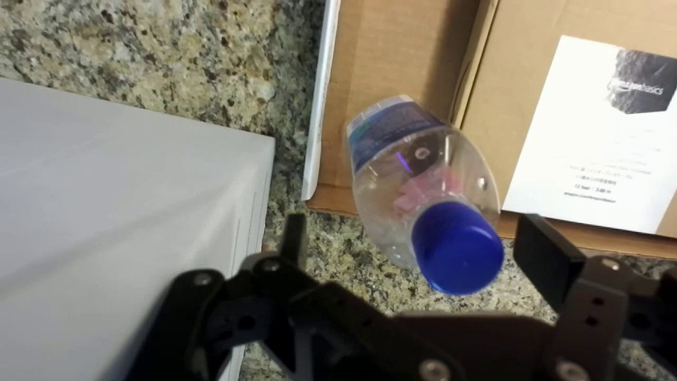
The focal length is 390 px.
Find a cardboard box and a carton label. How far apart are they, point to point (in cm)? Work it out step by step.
Cardboard box: at (405, 38), depth ≈ 27.9 cm
Carton label: at (595, 175), depth ≈ 29.0 cm
Gap across the image ≈ 17.4 cm
Depth gap = 29.0 − 27.9 = 1.1 cm
Distance = √(gap across the image² + depth gap²) = √(17.4² + 1.1²) = 17.4 cm
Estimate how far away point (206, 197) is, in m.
0.17
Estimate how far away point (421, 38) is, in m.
0.28
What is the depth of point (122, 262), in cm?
11.3
